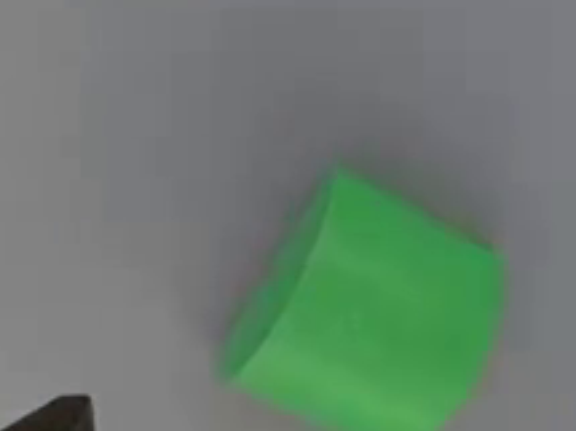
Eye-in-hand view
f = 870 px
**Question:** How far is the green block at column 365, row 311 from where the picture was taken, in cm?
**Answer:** Around 12.7 cm.

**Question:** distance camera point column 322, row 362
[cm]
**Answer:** About 12.6 cm.

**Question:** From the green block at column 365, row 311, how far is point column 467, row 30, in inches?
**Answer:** 1.7 in or so.

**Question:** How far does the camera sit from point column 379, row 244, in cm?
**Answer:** Approximately 13.0 cm.

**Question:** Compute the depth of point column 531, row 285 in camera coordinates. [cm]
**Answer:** It's 14.3 cm away.

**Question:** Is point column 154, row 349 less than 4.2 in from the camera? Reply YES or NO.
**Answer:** NO

